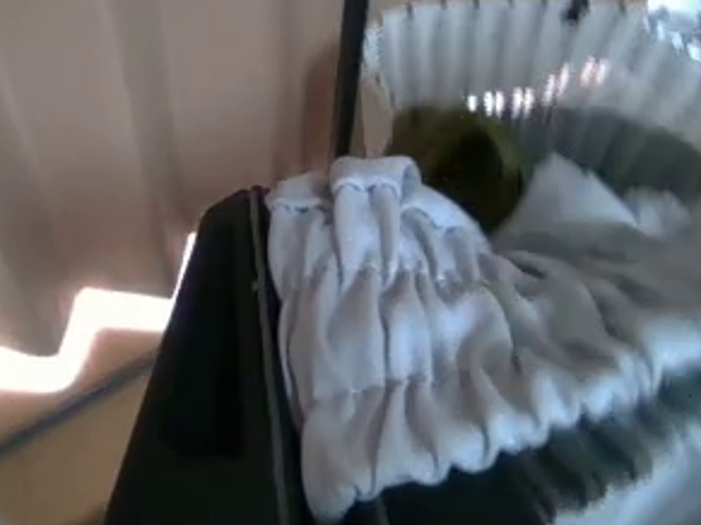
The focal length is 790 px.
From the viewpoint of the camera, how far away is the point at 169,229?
1.027 meters

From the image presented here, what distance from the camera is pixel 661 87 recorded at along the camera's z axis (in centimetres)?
92.3

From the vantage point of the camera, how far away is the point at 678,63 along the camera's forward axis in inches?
35.33

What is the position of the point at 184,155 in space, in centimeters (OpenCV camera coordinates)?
(-21.1, -13.7, 97.0)

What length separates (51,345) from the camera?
3.356ft

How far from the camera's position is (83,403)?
1.012 meters

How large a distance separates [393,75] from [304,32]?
15.1cm

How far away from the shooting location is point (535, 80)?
940mm

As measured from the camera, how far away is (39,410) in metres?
1.000

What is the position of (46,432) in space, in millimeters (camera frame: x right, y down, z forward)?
(-399, 224, 986)

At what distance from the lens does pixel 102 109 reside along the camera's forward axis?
0.803 m

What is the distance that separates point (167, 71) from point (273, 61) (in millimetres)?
141

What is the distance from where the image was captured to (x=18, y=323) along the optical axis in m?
0.957

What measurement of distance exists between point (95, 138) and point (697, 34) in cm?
64.2

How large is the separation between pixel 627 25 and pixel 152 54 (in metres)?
0.503

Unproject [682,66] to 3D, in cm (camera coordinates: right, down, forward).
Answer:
(34.9, -21.1, 89.8)
